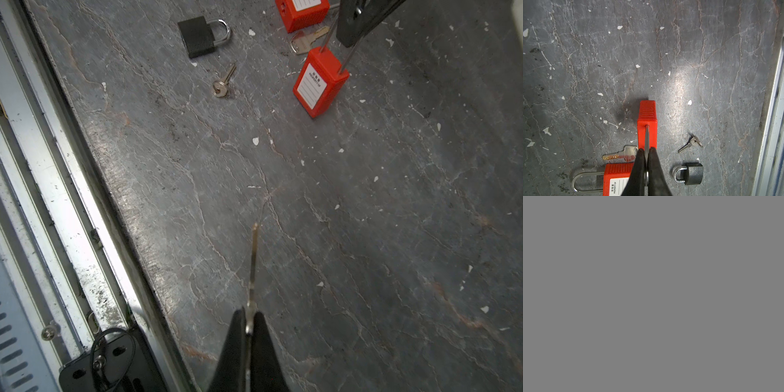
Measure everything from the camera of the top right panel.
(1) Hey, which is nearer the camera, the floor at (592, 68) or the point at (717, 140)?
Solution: The floor at (592, 68) is closer to the camera.
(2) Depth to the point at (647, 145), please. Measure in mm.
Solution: About 92 mm from the camera.
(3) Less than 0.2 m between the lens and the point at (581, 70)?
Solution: Yes.
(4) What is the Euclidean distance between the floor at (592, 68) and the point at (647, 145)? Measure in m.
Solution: approx 0.112 m
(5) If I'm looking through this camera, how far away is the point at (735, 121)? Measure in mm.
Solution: The camera is 208 mm from the point at (735, 121).
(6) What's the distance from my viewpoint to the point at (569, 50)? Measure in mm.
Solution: 126 mm.
